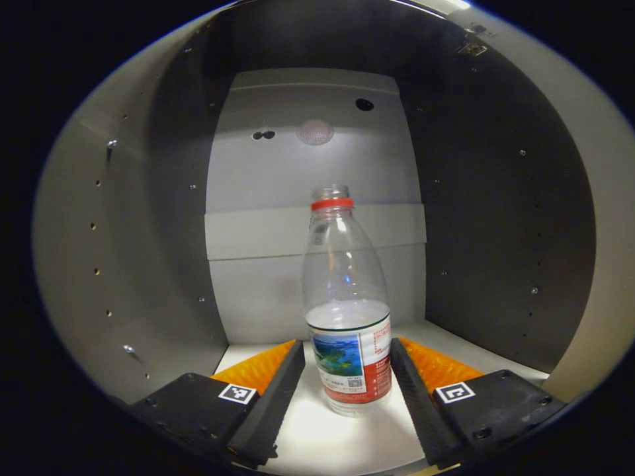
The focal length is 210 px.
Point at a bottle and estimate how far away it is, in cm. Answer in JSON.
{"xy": [345, 299], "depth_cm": 13.2}
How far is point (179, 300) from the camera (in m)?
0.172
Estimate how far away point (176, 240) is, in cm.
18.4
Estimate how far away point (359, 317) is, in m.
0.128
